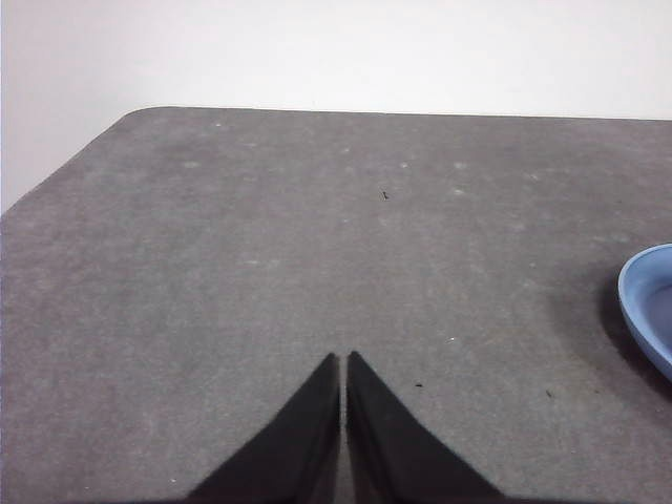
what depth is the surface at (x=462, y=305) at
334 millimeters

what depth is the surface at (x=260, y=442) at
81 millimeters

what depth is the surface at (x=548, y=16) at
638 millimeters

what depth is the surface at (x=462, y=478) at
71 millimeters

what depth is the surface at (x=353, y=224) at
426 millimeters

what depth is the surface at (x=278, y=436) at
83 millimeters

